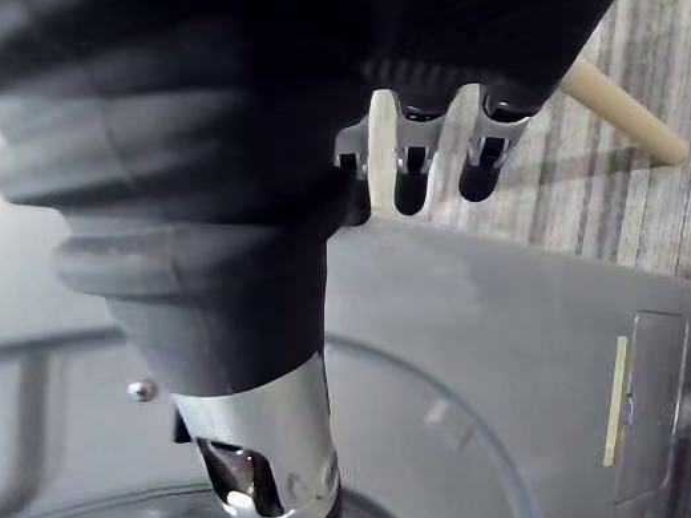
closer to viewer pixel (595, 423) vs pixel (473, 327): Pixel (473, 327).
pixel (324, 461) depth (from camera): 8 cm.
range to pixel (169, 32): 4 cm.
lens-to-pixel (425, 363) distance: 18 cm.
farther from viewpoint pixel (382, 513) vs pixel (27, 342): Pixel (382, 513).
